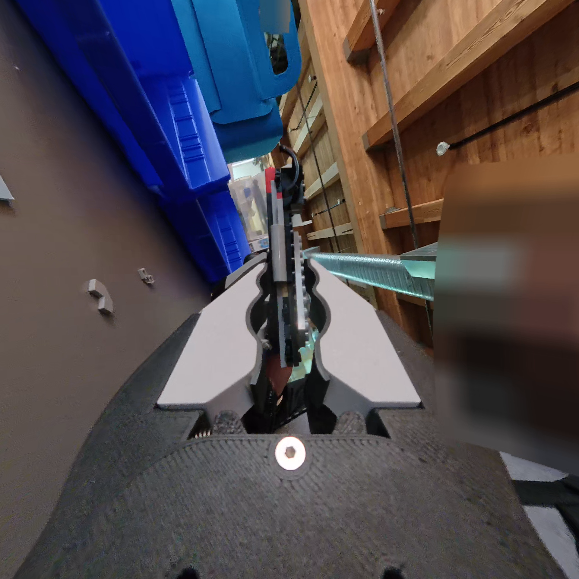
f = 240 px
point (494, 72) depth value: 211.4 cm
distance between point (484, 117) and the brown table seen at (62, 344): 336.3 cm
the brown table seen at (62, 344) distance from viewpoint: 10.9 cm
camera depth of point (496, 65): 208.4 cm
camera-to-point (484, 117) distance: 229.9 cm
